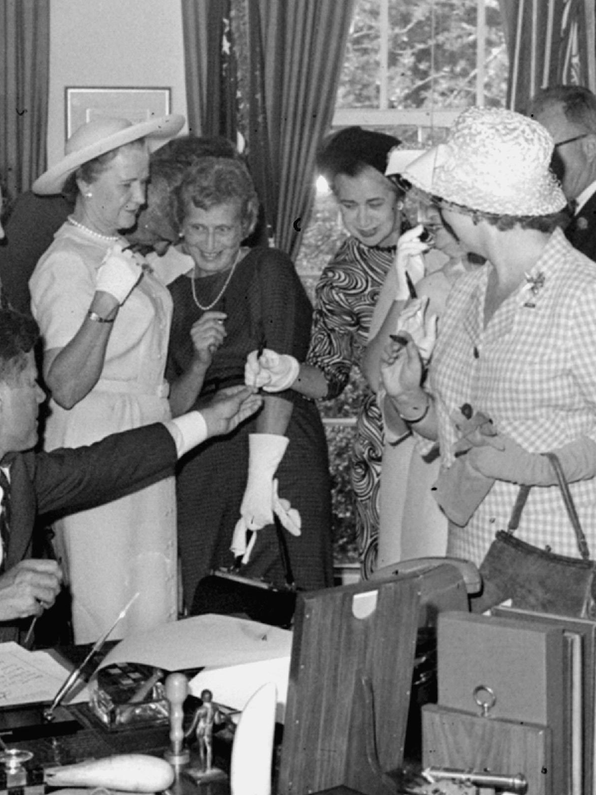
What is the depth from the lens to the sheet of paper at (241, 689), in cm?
215.4
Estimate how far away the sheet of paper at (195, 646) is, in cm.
230.3
